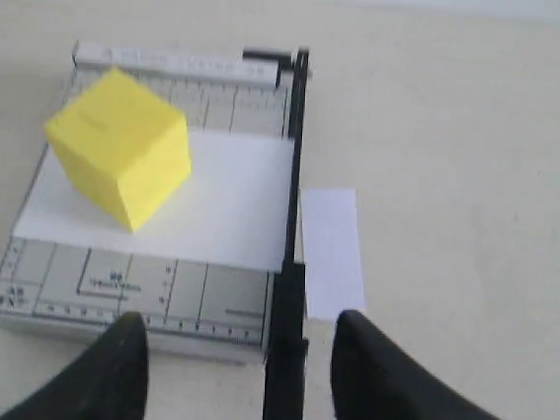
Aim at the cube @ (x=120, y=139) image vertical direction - up
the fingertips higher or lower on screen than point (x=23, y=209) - lower
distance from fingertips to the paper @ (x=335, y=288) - 240 millimeters
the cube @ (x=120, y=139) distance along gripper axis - 183 millimeters
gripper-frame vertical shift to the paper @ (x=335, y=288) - down: 99 millimeters
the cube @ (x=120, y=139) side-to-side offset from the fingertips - left: 69 millimeters
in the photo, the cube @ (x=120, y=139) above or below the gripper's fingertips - above
